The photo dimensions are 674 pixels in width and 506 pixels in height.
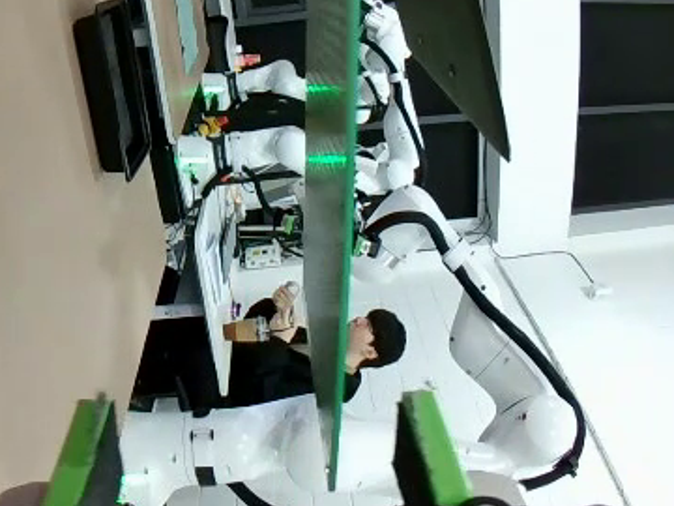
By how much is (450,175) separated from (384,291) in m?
1.077

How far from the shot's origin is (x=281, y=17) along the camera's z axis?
177.44 inches

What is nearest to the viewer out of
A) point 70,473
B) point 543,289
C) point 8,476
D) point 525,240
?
point 70,473

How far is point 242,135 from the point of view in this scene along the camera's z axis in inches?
76.34

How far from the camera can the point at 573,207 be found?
5.348 meters

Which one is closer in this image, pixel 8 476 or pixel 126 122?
pixel 8 476

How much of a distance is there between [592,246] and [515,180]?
843mm

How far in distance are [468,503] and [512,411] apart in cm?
93.1

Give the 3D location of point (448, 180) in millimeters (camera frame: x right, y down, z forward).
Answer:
(875, -557, 5236)

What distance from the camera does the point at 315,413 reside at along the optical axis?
93.1 centimetres

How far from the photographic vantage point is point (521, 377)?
1.002m

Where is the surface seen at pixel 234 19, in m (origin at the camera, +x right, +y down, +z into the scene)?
(-0.687, -1.619, 4.483)

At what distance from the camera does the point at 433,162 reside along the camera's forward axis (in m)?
5.148

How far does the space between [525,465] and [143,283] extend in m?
0.593

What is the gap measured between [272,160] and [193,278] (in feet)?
1.435

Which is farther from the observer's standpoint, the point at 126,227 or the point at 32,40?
the point at 126,227

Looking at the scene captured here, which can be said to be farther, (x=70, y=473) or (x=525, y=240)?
(x=525, y=240)

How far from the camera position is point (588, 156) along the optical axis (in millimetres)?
5125

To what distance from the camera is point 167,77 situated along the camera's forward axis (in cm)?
172.9

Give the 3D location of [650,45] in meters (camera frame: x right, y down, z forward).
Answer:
(2.463, -1.567, 4.724)

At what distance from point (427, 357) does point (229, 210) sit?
201.8 cm

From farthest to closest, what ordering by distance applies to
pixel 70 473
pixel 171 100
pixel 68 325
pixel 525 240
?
pixel 525 240 > pixel 171 100 > pixel 68 325 > pixel 70 473

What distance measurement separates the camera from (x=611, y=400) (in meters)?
3.713
